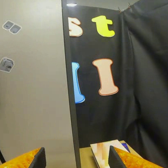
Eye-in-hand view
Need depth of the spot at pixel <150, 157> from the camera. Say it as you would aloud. nine hundred twelve millimetres
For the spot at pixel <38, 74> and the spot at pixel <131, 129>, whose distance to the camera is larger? the spot at pixel <131, 129>
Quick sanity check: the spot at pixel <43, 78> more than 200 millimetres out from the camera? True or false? true
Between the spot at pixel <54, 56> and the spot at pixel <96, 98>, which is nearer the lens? the spot at pixel <54, 56>
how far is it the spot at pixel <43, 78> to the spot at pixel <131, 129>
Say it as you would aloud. one thousand ninety-three millimetres
